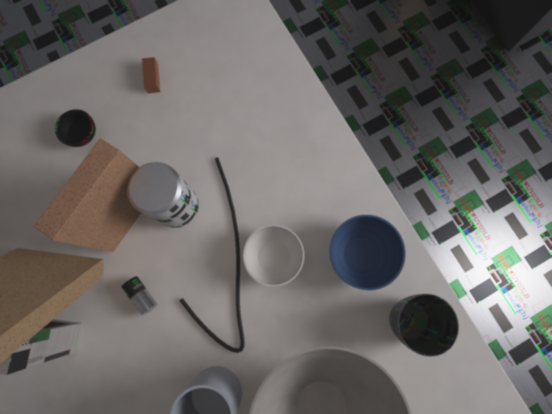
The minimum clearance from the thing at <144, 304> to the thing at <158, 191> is 0.081 m.
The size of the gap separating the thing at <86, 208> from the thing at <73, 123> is 0.095 m.
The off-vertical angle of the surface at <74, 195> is 90°.
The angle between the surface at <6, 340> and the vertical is 0°.
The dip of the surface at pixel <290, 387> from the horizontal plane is 57°.
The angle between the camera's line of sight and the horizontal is 79°.
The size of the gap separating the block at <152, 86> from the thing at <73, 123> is 0.089 m.
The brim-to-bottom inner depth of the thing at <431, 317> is 0.075 m.
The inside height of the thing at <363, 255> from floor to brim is 0.043 m.
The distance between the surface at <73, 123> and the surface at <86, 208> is 0.234 m.
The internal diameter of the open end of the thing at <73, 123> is 0.050 m.
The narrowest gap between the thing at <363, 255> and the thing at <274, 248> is 0.034 m.
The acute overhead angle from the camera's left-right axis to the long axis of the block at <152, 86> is 83°.
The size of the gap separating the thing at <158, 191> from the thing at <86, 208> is 0.005 m.
